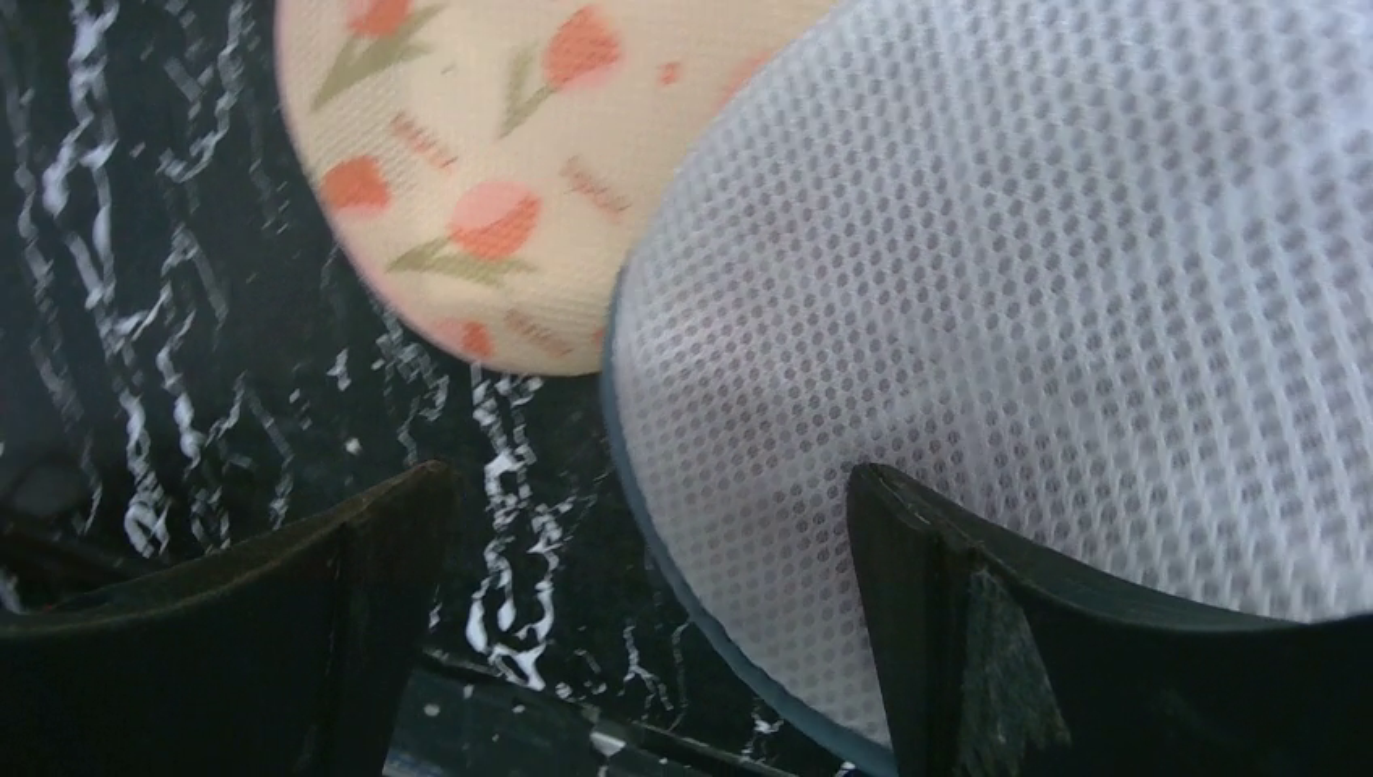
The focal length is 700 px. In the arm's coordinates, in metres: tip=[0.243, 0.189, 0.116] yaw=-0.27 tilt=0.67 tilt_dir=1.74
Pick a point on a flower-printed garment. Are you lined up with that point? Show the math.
Flower-printed garment: at (497, 120)
Where the gripper would land if lowered straight down: (671, 452)
Error right in the picture ≈ -0.061 m
Error up in the picture ≈ 0.077 m
Picture right, in the arm's axes = (cos(yaw), sin(yaw)) = (cos(-0.27), sin(-0.27)) = (0.964, -0.267)
Picture up, in the arm's axes = (-sin(yaw), cos(yaw)) = (0.267, 0.964)
Move = error right × picture right + error up × picture up = -0.061 × (0.964, -0.267) + 0.077 × (0.267, 0.964) = (-0.038, 0.091) m
Goal = tip + move = (0.243, 0.189) + (-0.038, 0.091) = (0.205, 0.280) m
Length of the move = √((-0.038)² + 0.091²) = 0.099 m
Lined up (within 0.02 m)? 0.099 ≥ 0.02, so no
